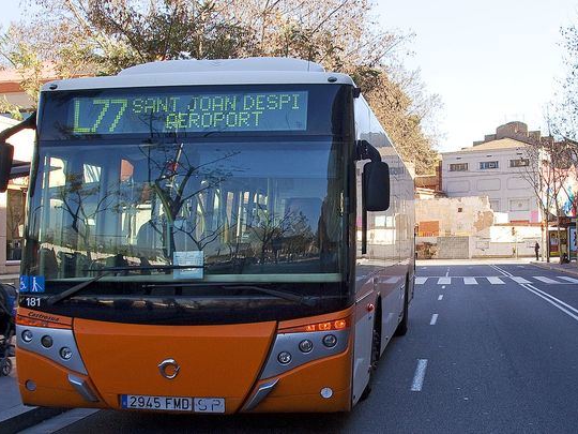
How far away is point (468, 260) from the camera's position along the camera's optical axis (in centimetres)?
6202

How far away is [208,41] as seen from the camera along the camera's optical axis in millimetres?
17062

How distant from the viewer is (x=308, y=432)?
20.3ft

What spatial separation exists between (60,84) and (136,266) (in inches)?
65.0

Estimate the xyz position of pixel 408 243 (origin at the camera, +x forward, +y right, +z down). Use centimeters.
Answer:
(1306, 220, 49)

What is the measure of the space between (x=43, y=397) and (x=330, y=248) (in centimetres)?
248

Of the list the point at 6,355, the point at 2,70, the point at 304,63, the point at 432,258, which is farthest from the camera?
the point at 432,258

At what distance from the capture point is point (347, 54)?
81.9 ft

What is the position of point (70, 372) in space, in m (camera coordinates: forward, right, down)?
(5.40, -1.65, 1.17)

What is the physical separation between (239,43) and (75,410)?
12367 millimetres

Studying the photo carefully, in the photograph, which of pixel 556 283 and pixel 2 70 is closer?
pixel 556 283

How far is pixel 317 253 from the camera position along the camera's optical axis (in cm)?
534

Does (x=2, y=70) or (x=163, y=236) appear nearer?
(x=163, y=236)

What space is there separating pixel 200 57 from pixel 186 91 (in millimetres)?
11440

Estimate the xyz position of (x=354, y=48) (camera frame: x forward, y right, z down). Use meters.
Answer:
(25.62, 2.37, -6.06)

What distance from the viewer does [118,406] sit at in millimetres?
5383

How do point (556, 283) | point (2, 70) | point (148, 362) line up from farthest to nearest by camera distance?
point (2, 70), point (556, 283), point (148, 362)

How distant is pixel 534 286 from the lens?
26.9 meters

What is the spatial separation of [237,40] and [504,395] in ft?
41.1

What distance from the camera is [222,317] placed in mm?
5211

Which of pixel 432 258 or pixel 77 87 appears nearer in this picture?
pixel 77 87

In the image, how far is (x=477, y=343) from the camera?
11.7 m

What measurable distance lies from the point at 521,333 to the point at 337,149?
344 inches
